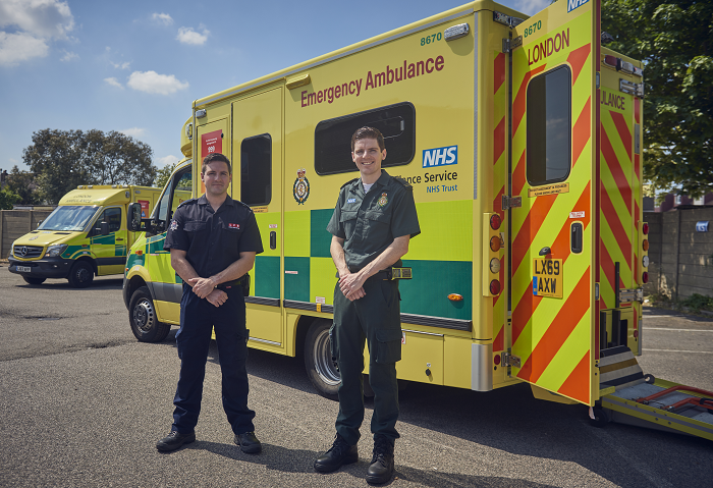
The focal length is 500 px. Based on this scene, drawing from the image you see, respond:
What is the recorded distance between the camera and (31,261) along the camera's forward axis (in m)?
13.0

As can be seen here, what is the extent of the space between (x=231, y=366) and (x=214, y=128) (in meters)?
3.18

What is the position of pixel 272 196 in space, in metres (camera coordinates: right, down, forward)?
(-0.84, -0.48, 4.95)

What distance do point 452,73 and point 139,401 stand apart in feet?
12.2

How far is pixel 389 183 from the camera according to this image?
10.1ft

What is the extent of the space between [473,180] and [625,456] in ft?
6.85

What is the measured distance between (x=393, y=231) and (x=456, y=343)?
106 cm

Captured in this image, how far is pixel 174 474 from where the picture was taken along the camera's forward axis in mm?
2973

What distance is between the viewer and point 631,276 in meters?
4.13

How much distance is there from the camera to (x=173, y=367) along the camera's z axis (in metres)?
5.45

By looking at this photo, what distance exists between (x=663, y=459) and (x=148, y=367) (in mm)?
4805

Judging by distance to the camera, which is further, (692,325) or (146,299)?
(692,325)

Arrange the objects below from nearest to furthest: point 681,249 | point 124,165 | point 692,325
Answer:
point 692,325, point 681,249, point 124,165

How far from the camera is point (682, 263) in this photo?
33.4ft

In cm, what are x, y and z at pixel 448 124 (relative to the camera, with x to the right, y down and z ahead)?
(67, -87, 363)

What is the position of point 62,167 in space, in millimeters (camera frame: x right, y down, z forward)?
(-25164, -6542, 42625)

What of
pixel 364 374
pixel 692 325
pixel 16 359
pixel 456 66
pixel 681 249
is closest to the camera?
pixel 456 66

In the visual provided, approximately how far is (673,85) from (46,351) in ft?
38.4

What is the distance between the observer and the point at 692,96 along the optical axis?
8.63m

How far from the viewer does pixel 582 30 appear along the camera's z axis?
313 centimetres

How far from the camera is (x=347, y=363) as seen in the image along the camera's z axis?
305 centimetres

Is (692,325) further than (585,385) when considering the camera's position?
Yes

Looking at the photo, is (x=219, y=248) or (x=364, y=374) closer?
(x=219, y=248)
